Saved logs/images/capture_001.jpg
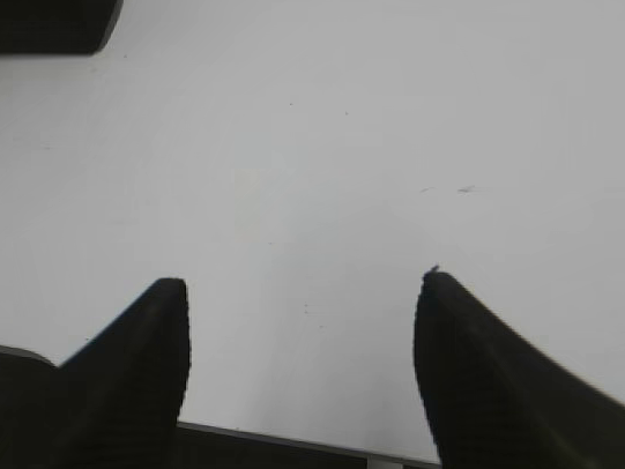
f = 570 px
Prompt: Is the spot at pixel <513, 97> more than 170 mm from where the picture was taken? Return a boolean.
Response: true

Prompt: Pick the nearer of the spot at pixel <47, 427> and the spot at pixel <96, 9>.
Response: the spot at pixel <47, 427>

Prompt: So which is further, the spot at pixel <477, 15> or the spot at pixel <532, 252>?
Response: the spot at pixel <477, 15>

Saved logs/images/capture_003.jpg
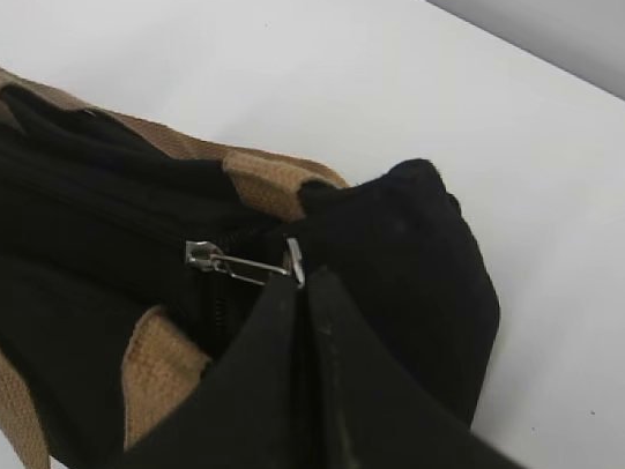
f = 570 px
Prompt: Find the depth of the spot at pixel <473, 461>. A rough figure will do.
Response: 62 mm

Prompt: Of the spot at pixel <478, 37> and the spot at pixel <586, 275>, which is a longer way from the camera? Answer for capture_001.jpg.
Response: the spot at pixel <478, 37>

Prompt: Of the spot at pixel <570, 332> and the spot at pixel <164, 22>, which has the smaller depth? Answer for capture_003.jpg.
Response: the spot at pixel <570, 332>

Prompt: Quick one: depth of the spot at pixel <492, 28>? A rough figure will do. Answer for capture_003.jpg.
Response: 402 mm

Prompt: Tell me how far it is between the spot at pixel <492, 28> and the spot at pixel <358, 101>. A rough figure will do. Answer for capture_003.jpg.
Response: 118 mm

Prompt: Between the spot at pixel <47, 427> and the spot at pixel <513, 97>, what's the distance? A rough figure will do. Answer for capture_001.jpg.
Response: 408 mm

